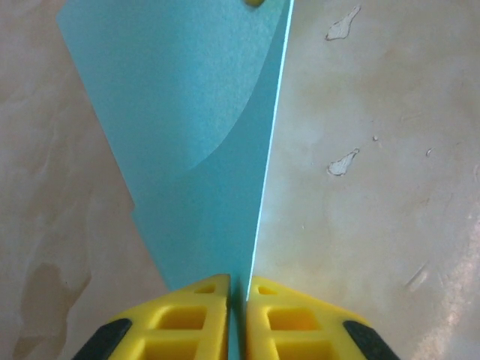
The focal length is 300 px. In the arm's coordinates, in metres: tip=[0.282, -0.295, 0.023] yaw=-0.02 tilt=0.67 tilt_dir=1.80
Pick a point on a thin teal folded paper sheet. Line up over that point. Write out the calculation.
Thin teal folded paper sheet: at (195, 112)
Where the gripper would land: (243, 285)
Gap right in the picture: about -0.018 m
Gap up in the picture: about 0.065 m
Picture right, in the arm's axes = (cos(yaw), sin(yaw)) = (cos(-0.02), sin(-0.02)) = (1.000, -0.020)
Picture up, in the arm's axes = (-sin(yaw), cos(yaw)) = (0.020, 1.000)
Move = gap right * picture right + gap up * picture up = -0.018 * (1.000, -0.020) + 0.065 * (0.020, 1.000) = (-0.017, 0.065) m
Goal = tip + move = (0.282, -0.295) + (-0.017, 0.065) = (0.265, -0.230) m
Length of the move = sqrt((-0.017)^2 + 0.065^2) = 0.067 m
Lined up before moving (within 0.02 m)? 0.067 >= 0.02, so no
